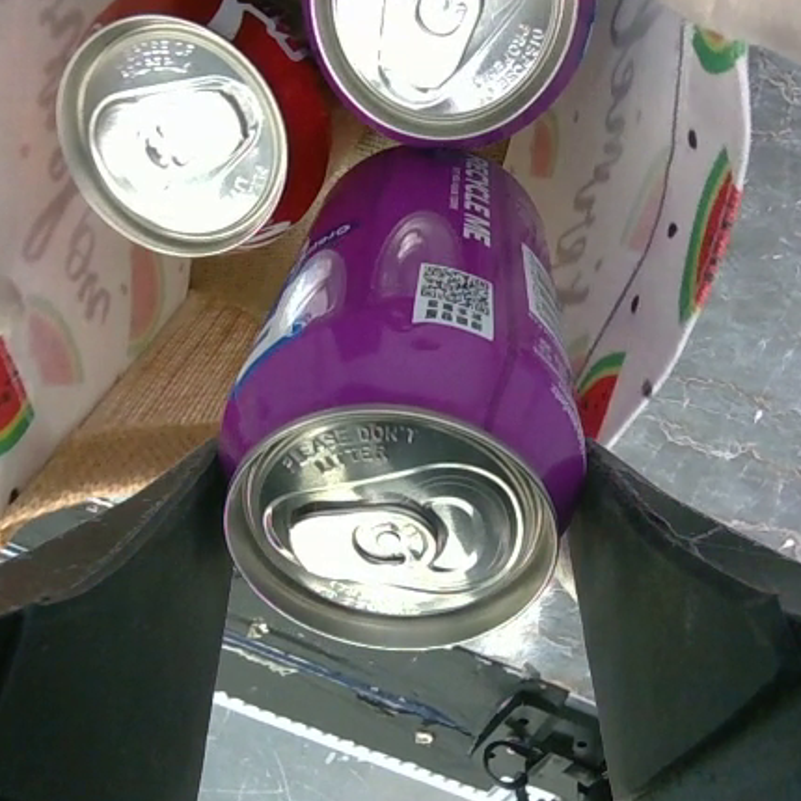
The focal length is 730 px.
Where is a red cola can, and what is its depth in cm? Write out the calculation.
Location: (192, 97)
Opposite edges: (58, 118), (330, 118)
Span in the image = 330 - 58 = 272 px
Physical span ≈ 6.2 cm
Depth = focal length · physical span / span in the image = 730 · 6.2 / 272 = 16.6 cm
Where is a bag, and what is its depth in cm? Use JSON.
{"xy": [101, 373], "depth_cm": 22.2}
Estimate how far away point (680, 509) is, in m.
0.105
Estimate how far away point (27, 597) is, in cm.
7.3
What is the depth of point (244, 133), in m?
0.162
